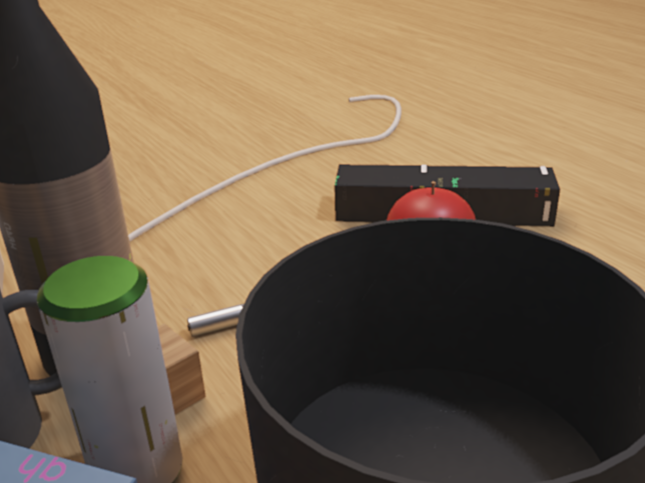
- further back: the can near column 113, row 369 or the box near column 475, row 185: the box
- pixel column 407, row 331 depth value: 464 mm
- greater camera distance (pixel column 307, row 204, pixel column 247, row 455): pixel column 307, row 204
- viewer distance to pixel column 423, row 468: 407 mm
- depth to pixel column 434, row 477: 402 mm
